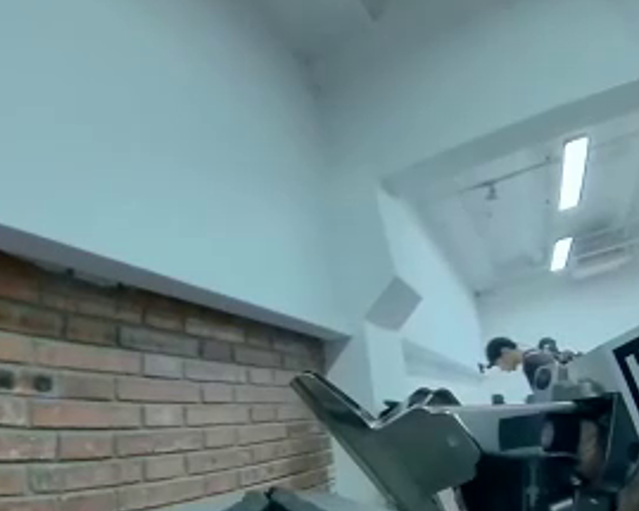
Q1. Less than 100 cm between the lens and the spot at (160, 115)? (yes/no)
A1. Yes

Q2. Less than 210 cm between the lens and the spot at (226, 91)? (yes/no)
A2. Yes

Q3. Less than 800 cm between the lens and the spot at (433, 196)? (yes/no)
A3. Yes

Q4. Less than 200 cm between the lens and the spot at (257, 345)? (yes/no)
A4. Yes

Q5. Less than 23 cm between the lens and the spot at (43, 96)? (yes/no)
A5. No

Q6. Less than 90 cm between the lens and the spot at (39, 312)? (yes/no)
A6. Yes

